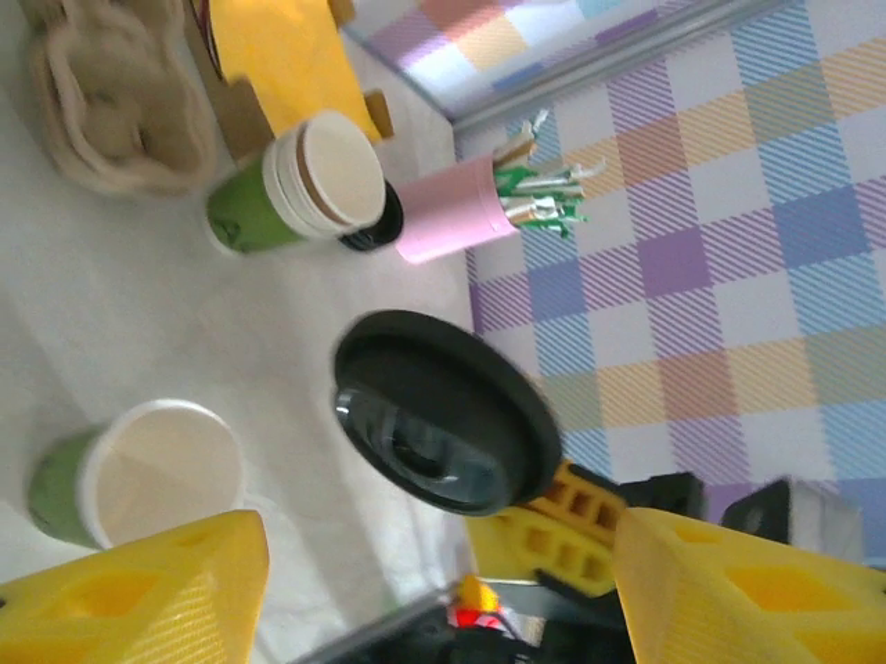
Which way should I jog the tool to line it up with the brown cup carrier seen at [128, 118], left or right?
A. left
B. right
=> A. left
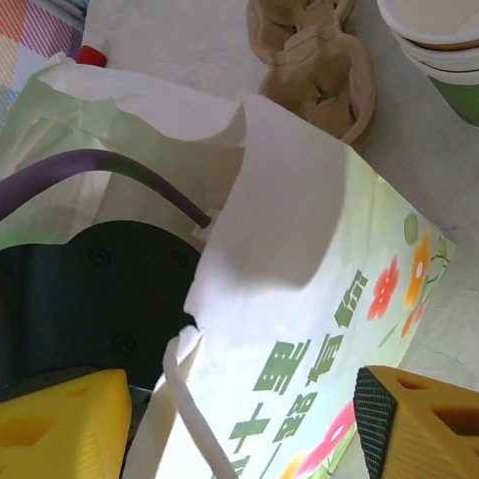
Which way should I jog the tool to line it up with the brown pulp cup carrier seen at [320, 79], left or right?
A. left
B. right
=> B. right
